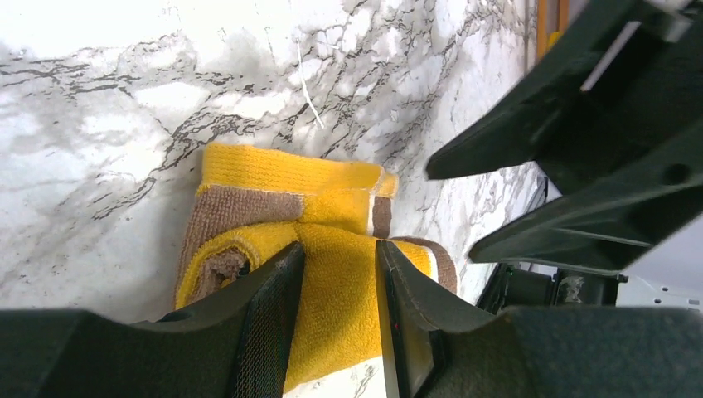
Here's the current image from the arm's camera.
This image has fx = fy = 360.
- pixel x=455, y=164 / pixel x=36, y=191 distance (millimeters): 175
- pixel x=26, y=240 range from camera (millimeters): 95
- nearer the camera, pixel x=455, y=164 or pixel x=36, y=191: pixel x=36, y=191
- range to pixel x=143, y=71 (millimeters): 113
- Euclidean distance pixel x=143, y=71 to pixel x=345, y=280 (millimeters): 102
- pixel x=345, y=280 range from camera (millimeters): 145
